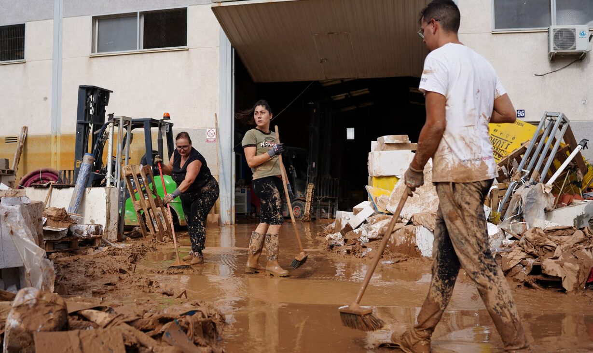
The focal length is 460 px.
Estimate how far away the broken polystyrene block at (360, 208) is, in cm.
799.6
